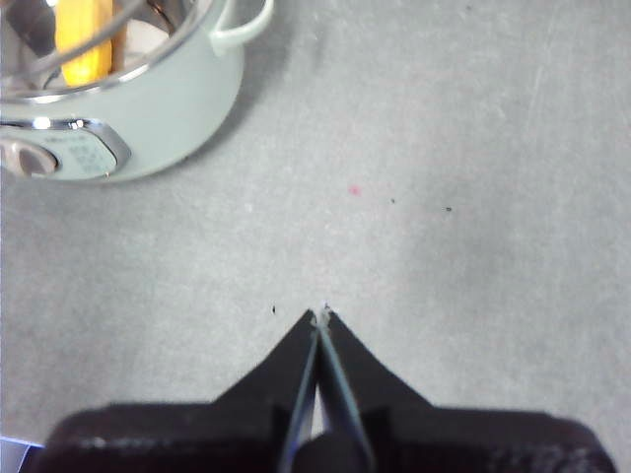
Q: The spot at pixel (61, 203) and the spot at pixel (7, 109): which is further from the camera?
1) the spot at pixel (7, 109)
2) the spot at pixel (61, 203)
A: 2
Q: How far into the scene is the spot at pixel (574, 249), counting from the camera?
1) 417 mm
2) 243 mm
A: 1
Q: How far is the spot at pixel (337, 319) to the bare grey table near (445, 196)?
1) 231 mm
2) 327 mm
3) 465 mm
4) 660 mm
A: 2
